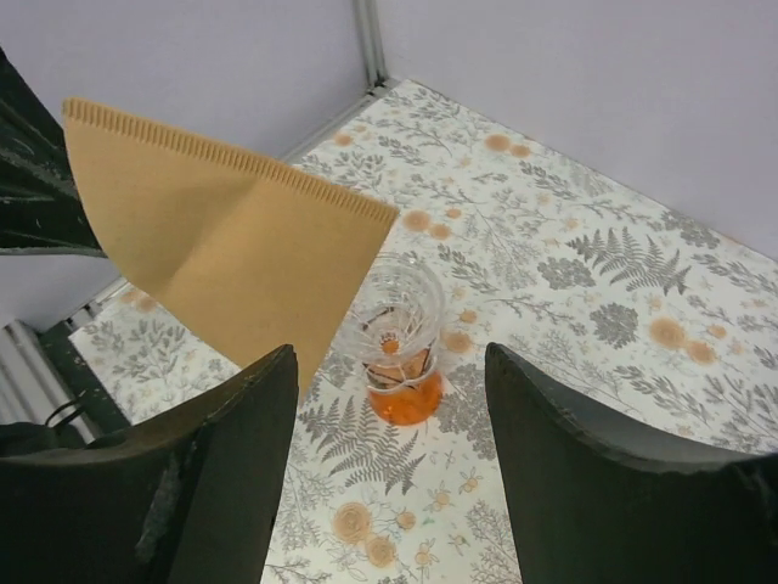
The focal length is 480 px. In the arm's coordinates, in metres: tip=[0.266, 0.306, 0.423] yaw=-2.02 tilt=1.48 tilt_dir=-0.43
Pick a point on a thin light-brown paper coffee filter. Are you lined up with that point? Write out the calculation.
Thin light-brown paper coffee filter: pixel (258, 252)
Where the gripper would land if it went straight down: (440, 542)
Gap right in the image: about -0.052 m
Gap up in the image: about 0.049 m
Image right, in the arm's axes = (cos(yaw), sin(yaw)) = (cos(-2.02), sin(-2.02)) = (-0.434, -0.901)
Image up, in the arm's axes = (-sin(yaw), cos(yaw)) = (0.901, -0.434)
Move = gap right * image right + gap up * image up = -0.052 * (-0.434, -0.901) + 0.049 * (0.901, -0.434) = (0.067, 0.026) m
Goal = tip + move = (0.266, 0.306) + (0.067, 0.026) = (0.333, 0.332) m
Distance to move = sqrt(0.067^2 + 0.026^2) = 0.072 m
Lined up (within 0.02 m)? 0.072 >= 0.02, so no
